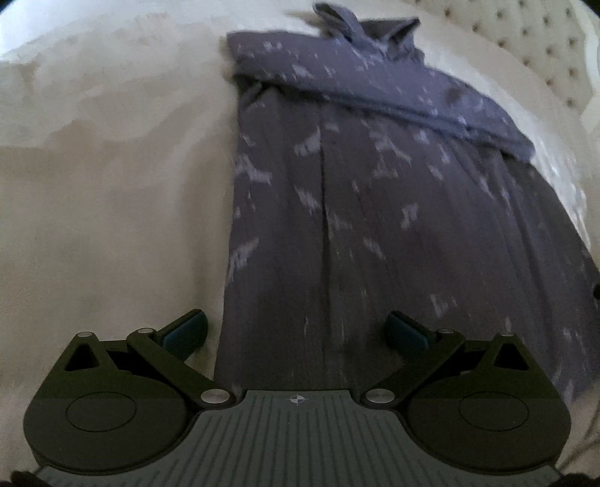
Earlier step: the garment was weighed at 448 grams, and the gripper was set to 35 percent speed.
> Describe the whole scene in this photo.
A dark purplish-grey garment with a lighter pattern is laid out on a cream bed, with its upper part folded over. A tufted cream headboard is in the top right corner. The two black fingers of a gripper are spread apart at the bottom of the view.
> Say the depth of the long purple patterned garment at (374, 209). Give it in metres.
It's 0.179 metres away.
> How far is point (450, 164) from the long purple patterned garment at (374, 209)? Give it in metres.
roughly 0.125 metres
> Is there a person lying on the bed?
No, nobody is on it.
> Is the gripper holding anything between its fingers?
No, nothing is gripped between its fingers.
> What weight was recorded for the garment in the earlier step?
The garment was recorded at 448 grams.
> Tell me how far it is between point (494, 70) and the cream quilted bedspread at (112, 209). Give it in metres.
They're about 1.070 metres apart.
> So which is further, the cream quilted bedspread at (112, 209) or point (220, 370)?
The cream quilted bedspread at (112, 209), by depth.
